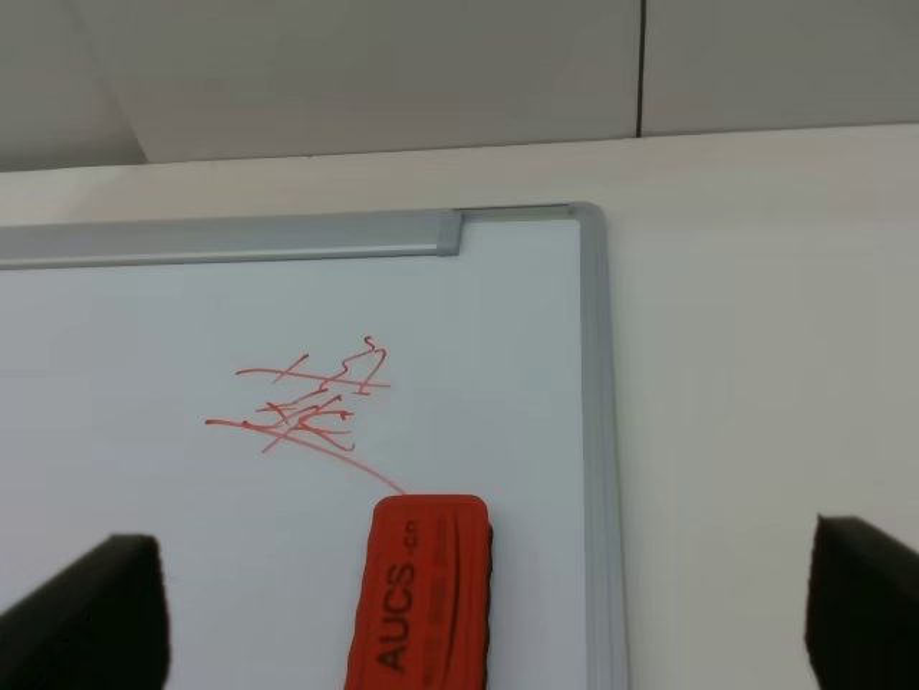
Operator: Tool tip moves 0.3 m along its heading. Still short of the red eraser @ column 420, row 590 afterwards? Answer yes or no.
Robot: No
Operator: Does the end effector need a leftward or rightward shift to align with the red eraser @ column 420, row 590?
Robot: Left
